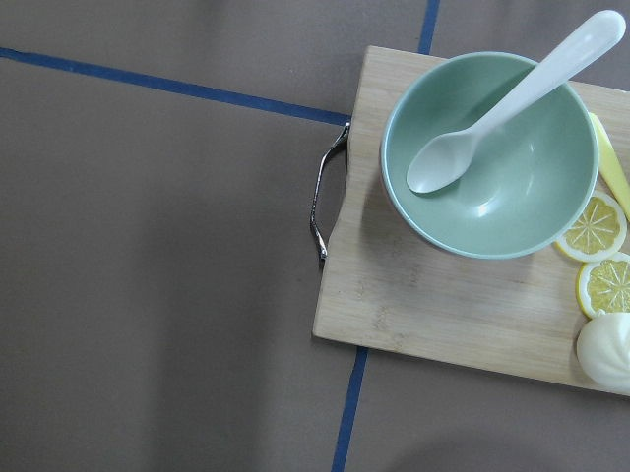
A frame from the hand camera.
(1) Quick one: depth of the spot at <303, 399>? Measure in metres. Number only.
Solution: 0.369
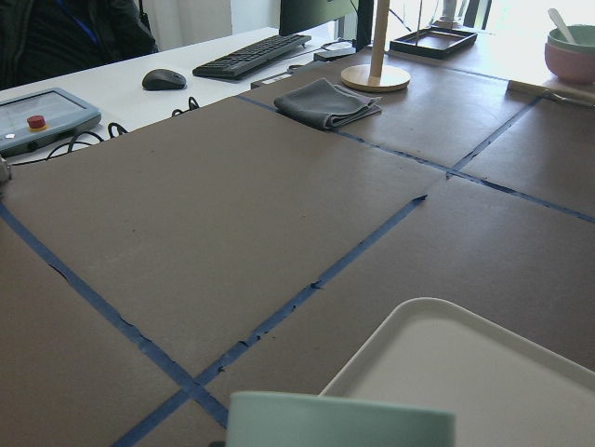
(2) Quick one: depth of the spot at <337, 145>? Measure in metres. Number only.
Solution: 0.579
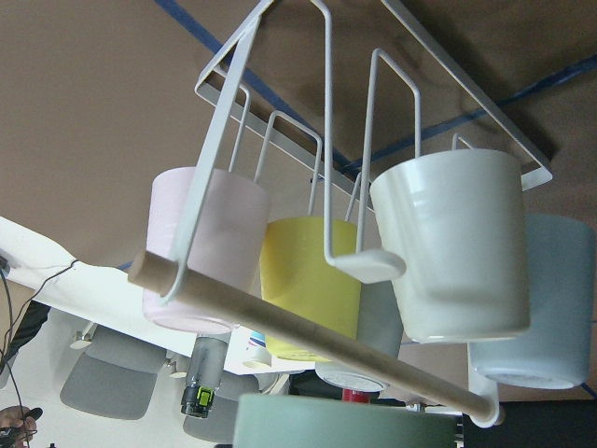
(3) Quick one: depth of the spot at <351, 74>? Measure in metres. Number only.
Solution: 0.282
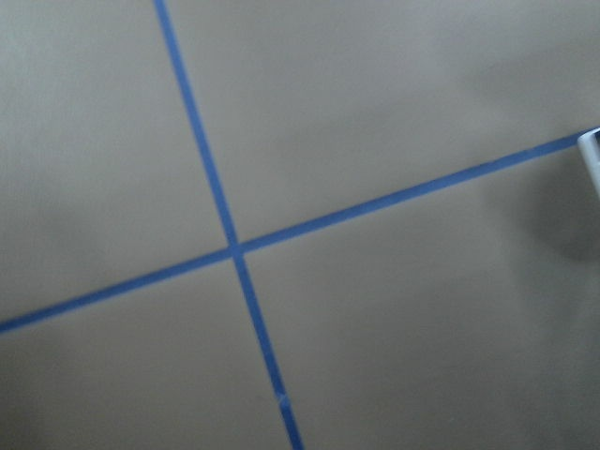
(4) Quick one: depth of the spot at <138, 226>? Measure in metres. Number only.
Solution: 0.384
